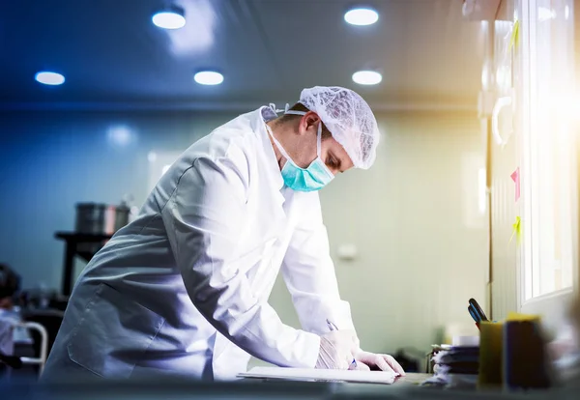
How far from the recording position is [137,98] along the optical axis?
3.47m

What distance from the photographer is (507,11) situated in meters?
1.86

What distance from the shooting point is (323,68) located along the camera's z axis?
313 cm

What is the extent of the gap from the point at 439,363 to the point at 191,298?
0.44m

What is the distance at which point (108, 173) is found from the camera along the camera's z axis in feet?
14.2

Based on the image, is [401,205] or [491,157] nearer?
[491,157]

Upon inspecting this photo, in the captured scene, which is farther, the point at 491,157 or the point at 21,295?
the point at 21,295

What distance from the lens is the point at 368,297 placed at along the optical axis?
389 centimetres

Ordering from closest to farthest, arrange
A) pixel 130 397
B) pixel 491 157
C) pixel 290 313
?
pixel 130 397 → pixel 491 157 → pixel 290 313

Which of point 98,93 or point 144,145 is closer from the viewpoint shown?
point 98,93

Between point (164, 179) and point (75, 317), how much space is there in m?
0.33

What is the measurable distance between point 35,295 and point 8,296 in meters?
0.87

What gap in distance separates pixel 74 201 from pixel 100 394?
153 inches

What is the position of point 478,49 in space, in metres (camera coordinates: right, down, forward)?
(0.83, -0.66, 2.85)

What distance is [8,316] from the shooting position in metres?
3.15

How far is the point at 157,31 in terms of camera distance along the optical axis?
9.75ft

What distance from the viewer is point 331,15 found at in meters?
2.83

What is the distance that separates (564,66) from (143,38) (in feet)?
7.66

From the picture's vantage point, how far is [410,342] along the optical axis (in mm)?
3873

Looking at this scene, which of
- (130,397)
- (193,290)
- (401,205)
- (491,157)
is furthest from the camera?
(401,205)

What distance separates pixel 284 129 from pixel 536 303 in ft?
2.26

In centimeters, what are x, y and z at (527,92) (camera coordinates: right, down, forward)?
(56, -26, 155)

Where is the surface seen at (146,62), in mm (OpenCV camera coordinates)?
(-698, -670, 3164)
